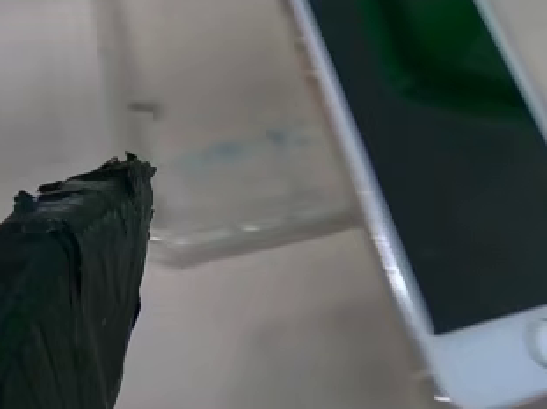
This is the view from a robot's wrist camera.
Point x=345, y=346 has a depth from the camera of 14.3 cm.
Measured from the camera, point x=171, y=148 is 16.3 cm away.
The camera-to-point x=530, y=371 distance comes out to 13.4 cm.
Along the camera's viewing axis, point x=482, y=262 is 14.3 cm out.
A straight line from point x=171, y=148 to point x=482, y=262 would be 7.4 cm long.
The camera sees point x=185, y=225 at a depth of 15.4 cm.
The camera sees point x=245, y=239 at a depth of 15.3 cm.
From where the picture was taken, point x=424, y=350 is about 13.5 cm away.
